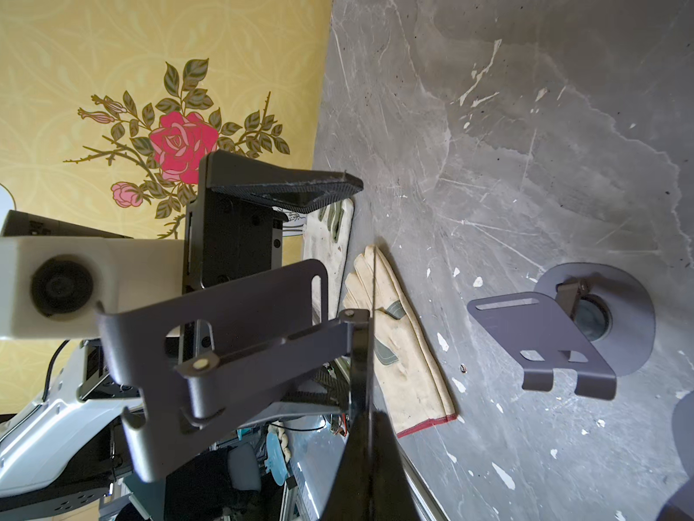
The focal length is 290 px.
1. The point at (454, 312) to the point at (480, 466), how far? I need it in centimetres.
roughly 16 centimetres
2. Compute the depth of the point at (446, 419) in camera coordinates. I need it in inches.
Roughly 14 inches from the viewpoint.
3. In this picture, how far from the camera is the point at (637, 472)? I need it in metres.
Roughly 0.20 metres from the viewpoint.
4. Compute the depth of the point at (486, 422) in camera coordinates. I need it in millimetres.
That's 307 millimetres.
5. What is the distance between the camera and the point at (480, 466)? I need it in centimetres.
I'd estimate 32 centimetres.
